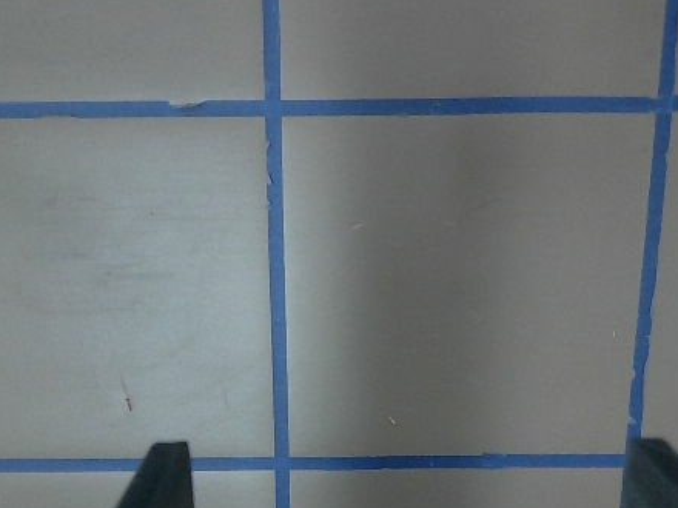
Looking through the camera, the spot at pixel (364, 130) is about 0.45 metres away.
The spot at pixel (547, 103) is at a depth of 0.44 metres.
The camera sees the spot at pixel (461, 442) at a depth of 0.49 metres.
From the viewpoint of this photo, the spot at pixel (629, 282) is 0.46 metres away.
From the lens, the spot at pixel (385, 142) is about 0.45 metres away.
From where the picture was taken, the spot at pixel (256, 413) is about 0.49 metres away.
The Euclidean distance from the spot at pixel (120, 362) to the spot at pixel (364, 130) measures 0.22 metres.
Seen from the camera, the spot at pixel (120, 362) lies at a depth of 0.48 metres.
